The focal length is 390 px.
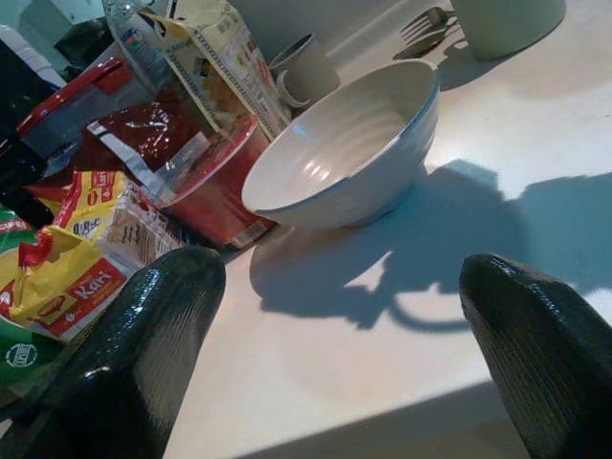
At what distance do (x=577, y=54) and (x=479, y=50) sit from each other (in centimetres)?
9.4

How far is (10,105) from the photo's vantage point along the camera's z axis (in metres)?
0.458

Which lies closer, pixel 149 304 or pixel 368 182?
pixel 149 304

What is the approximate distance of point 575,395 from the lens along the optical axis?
61 millimetres

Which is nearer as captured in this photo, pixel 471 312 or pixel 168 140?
pixel 471 312

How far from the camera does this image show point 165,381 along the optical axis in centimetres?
7.1

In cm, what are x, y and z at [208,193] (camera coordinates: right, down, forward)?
(-8.9, -3.2, 34.5)

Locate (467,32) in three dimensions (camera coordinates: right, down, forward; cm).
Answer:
(14.8, -18.4, 36.1)

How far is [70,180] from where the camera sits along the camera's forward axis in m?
0.383

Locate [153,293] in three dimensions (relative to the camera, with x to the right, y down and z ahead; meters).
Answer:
(-0.029, 0.012, 0.072)

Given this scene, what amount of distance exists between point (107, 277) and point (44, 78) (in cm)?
41.3

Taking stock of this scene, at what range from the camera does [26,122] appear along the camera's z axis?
43.1cm

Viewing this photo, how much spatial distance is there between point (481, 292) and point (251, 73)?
0.487m

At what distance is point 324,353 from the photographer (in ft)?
0.755

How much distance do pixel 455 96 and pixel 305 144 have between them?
0.144 m

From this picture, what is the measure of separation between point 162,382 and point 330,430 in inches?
6.00

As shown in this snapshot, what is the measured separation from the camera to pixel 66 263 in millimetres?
265

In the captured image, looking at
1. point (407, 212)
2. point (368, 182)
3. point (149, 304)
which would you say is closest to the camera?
point (149, 304)

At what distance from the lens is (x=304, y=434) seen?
0.201m

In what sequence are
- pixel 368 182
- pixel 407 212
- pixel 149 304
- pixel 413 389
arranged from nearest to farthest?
1. pixel 149 304
2. pixel 413 389
3. pixel 368 182
4. pixel 407 212

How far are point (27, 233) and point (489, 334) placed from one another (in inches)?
15.50

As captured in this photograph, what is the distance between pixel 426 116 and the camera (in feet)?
0.744

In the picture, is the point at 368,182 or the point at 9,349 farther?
the point at 9,349
